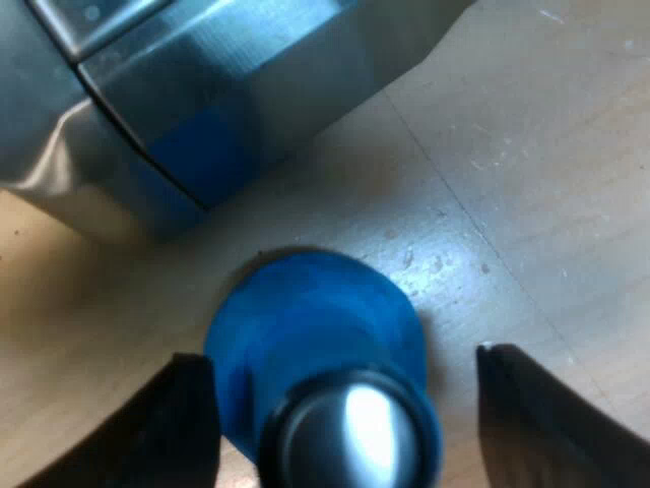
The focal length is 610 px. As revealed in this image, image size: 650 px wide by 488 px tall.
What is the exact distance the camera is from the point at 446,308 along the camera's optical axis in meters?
0.153

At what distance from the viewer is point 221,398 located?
0.129 meters

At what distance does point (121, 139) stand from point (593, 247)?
11.6cm

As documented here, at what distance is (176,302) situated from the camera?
0.147m

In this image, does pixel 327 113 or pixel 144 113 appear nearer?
pixel 144 113

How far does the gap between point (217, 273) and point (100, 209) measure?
49 millimetres

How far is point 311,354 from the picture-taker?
104 millimetres

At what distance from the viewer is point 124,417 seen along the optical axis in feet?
0.300

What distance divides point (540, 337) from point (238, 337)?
76 millimetres

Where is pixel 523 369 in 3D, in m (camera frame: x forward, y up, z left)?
(0.103, -0.018, -0.032)

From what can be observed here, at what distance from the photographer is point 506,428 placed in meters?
0.104

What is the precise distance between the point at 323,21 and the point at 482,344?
0.090 metres

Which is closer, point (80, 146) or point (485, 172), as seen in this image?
point (80, 146)

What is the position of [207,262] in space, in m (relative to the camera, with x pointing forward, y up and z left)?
(0.148, -0.001, 0.030)

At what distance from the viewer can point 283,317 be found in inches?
4.96

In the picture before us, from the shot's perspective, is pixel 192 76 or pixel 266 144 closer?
pixel 192 76

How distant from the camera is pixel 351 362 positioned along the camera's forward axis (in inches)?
3.76
